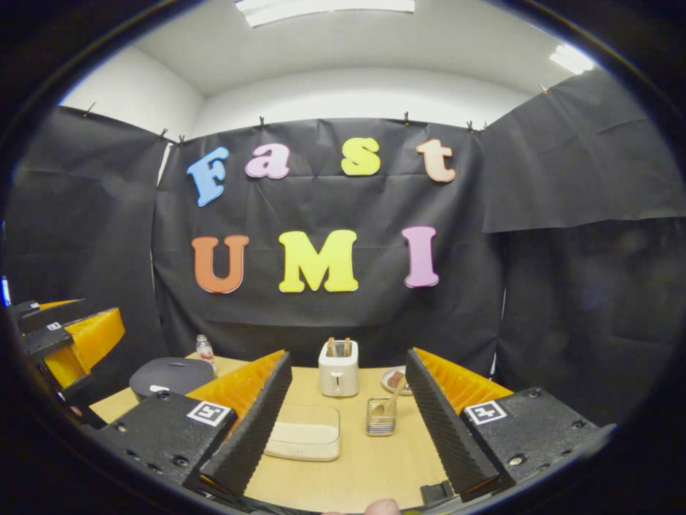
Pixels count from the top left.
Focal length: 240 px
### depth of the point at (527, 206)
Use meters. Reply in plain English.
0.781 m.

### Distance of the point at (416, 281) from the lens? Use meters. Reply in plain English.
Close to 1.033 m.

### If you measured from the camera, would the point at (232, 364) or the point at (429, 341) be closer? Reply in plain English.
Should be the point at (232, 364).

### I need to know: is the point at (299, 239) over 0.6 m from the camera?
yep

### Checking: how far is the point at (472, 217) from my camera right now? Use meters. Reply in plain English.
Close to 1.081 m.

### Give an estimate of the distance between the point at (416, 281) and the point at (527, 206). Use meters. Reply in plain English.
Around 0.671 m, point to point.

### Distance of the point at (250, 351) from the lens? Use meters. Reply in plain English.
Around 0.970 m.

